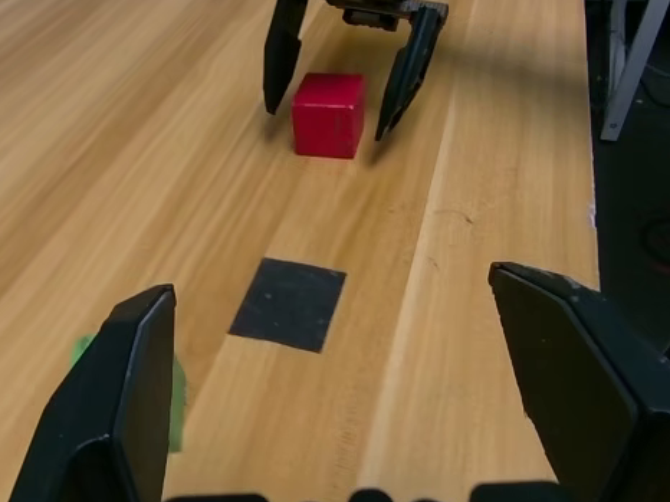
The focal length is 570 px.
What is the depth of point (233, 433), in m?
0.250
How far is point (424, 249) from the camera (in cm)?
30.9
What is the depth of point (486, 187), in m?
0.336
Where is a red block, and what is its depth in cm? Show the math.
Position in the image: (329, 98)
Opposite edges: (325, 155), (329, 73)
Size in the image = √((329 - 325)² + (155 - 73)²) = 82 px
Actual size ≈ 5.2 cm
Depth = focal length · actual size / size in the image = 570 · 5.2 / 82 = 36.1 cm
